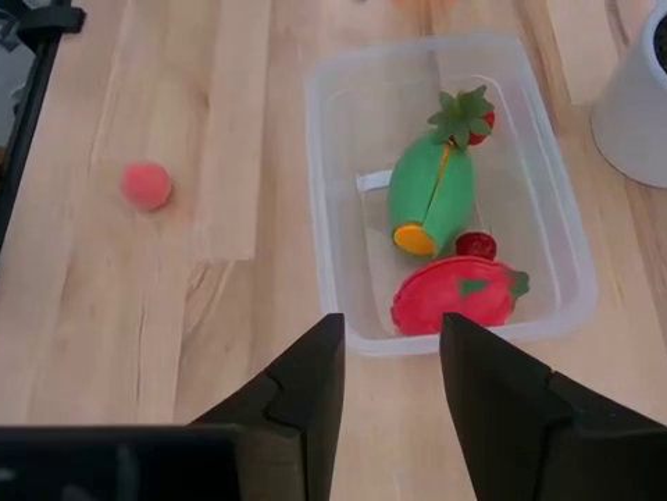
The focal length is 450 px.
camera to the small strawberry located at (467,114) longer than camera to the point at (493,181)? True or false?
False.
Estimate the distance from the camera to the point at (121,106).
Approx. 37.7 cm.
Looking at this photo, what's the depth of the point at (350,96)?
Approx. 26.5 cm.
Which is farther away in this picture, the point at (39,283) or the tub located at (334,195)?
The point at (39,283).
What distance separates the point at (81,408) from the camera?
Approx. 28.8 cm.
Work out how far the point at (11,73) is from the camera's viewpoint.
Approx. 154.1 cm.
What's the distance from my viewpoint to the point at (241,56)?
Approx. 38.0 cm.
How distant is the tub located at (334,195) from the small strawberry located at (467,114)?
Approx. 9.9 cm.
